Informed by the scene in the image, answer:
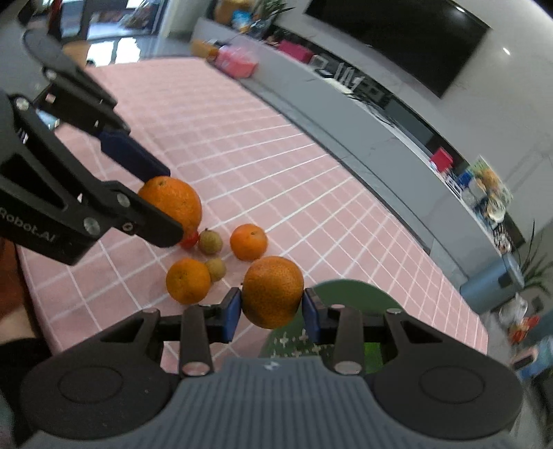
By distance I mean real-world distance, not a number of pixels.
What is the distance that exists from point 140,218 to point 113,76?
59.1 cm

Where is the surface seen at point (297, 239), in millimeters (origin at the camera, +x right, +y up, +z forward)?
(36, -5, 365)

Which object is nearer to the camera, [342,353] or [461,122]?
[342,353]

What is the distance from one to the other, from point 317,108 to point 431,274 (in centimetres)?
150.0

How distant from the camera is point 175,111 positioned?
17.37 inches

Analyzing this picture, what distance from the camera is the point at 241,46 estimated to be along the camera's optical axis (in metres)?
1.733

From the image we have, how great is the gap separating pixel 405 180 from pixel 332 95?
2.392ft

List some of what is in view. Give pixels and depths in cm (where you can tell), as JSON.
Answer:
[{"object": "green plate", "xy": [345, 297], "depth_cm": 25.6}, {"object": "small red fruit", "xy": [189, 240]}]

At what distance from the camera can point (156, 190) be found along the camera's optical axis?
134 millimetres

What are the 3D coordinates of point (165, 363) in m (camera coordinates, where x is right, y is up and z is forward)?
(-0.097, -0.118, 0.204)

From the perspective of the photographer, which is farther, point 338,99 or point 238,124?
point 338,99

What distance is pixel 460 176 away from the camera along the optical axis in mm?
1381

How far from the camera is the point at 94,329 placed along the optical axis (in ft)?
0.623

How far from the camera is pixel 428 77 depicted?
1.188 meters

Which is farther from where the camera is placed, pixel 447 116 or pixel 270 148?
pixel 447 116

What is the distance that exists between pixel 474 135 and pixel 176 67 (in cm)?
172.6

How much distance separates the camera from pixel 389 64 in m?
1.365

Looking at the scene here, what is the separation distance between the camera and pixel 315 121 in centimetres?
167.8
